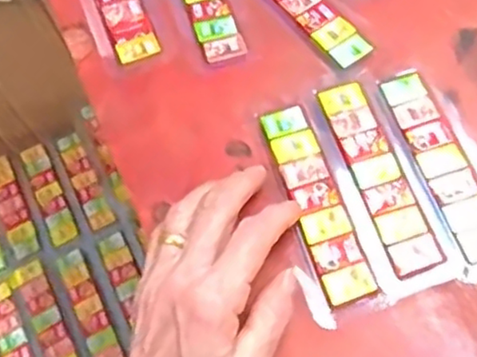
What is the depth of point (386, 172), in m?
0.354
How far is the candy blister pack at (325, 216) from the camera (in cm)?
35.0
